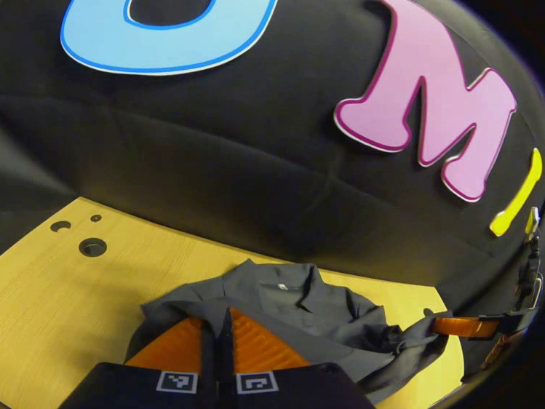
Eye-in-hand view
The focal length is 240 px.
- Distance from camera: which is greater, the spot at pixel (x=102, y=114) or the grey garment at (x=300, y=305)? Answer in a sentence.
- From the camera's viewpoint, the farther of the spot at pixel (x=102, y=114) and the grey garment at (x=300, y=305) is the grey garment at (x=300, y=305).
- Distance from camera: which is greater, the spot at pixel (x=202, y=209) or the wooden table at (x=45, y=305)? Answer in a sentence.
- From the camera's viewpoint, the farther of the spot at pixel (x=202, y=209) and the wooden table at (x=45, y=305) is the spot at pixel (x=202, y=209).
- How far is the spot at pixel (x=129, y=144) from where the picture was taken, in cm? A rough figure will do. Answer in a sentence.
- The spot at pixel (x=129, y=144) is at a depth of 28 centimetres.
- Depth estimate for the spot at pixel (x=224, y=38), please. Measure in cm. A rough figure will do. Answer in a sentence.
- Measured from the camera, the spot at pixel (x=224, y=38) is 19 centimetres away.
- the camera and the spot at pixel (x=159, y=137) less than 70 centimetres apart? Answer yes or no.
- yes
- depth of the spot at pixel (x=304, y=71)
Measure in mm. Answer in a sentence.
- From where the picture was taken, the spot at pixel (x=304, y=71) is about 223 millimetres away.
